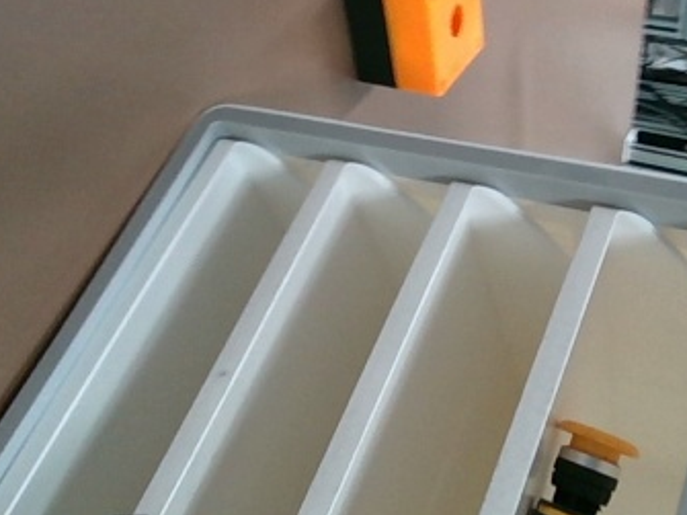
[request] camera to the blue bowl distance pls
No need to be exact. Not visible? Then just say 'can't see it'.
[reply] can't see it
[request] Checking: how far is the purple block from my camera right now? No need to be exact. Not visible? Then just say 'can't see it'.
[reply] can't see it
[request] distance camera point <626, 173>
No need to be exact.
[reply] Roughly 33 cm
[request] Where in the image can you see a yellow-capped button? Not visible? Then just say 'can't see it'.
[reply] <571, 505>
